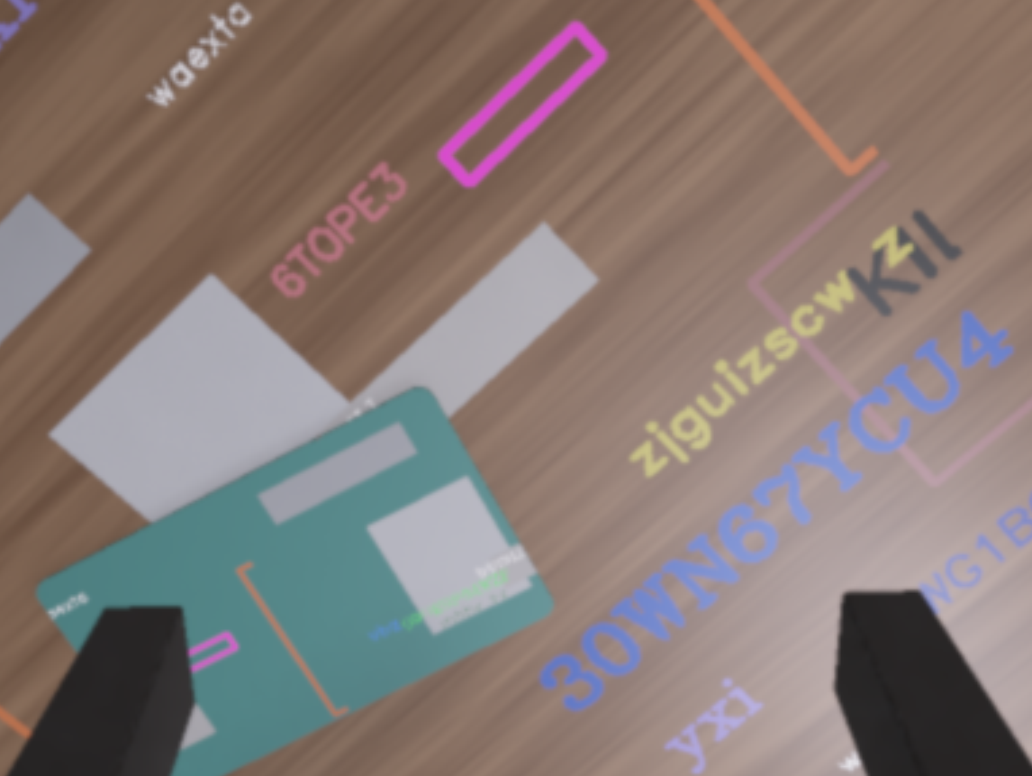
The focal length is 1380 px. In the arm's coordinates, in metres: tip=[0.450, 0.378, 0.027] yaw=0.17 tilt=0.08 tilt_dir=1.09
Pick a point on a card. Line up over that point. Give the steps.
Card: pixel (317, 582)
Where the gripper would land: (484, 402)
Gap right in the image: about -0.034 m
Gap up in the image: about -0.036 m
Image right, in the arm's axes = (cos(yaw), sin(yaw)) = (cos(0.17), sin(0.17)) = (0.986, 0.169)
Image up, in the arm's axes = (-sin(yaw), cos(yaw)) = (-0.169, 0.986)
Move = gap right * image right + gap up * image up = -0.034 * (0.986, 0.169) + (-0.036) * (-0.169, 0.986) = (-0.027, -0.041) m
Goal = tip + move = (0.450, 0.378) + (-0.027, -0.041) = (0.423, 0.337) m
Distance to move = sqrt((-0.027)^2 + (-0.041)^2) = 0.049 m
Lined up before the move (within 0.02 m)? 0.049 >= 0.02, so no
